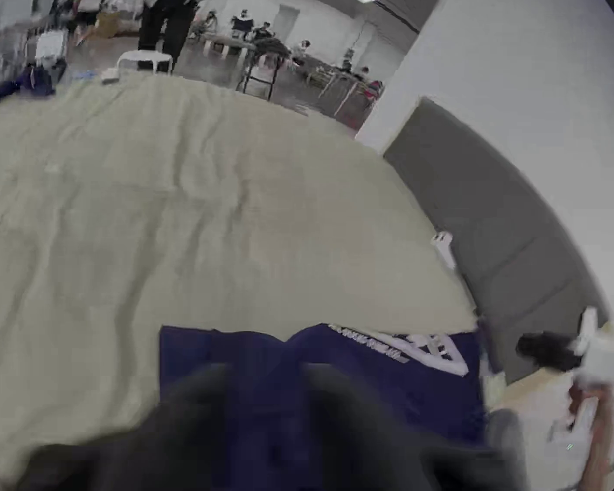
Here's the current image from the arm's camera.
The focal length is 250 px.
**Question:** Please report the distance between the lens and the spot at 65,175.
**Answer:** 24.1 cm

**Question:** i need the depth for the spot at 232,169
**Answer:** 43.9 cm

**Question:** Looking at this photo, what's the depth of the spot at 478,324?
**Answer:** 57.8 cm

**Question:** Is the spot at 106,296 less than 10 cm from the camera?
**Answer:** no

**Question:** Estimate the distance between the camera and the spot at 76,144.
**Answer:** 28.8 cm

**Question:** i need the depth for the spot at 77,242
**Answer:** 20.2 cm

